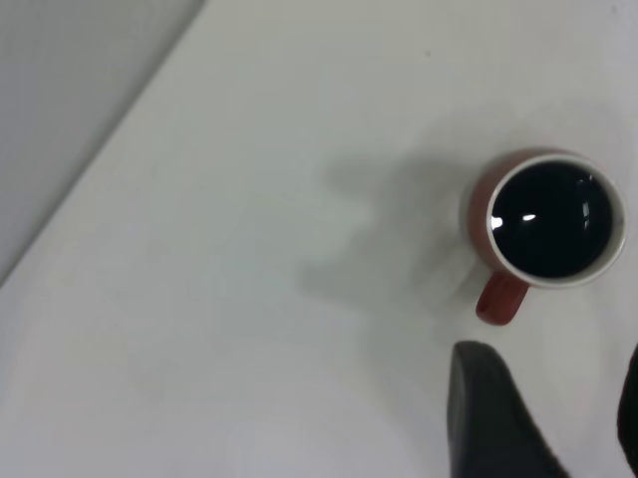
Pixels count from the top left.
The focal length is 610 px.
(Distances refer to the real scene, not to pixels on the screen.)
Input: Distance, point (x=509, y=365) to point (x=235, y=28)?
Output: distance from point (x=509, y=365) to point (x=235, y=28) is roughly 332 mm
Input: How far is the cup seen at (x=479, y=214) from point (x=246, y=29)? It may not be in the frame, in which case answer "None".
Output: The 3D distance between the cup seen at (x=479, y=214) and point (x=246, y=29) comes to 226 mm.
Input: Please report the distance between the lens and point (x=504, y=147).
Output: The distance from the camera to point (x=504, y=147) is 452 mm.
